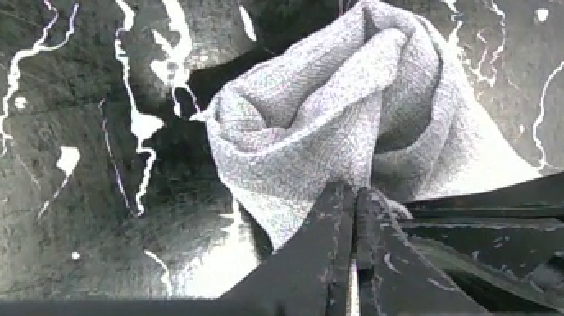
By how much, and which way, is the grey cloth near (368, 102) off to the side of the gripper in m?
Right by 0.002 metres.
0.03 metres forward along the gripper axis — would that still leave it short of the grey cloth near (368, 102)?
Nope.
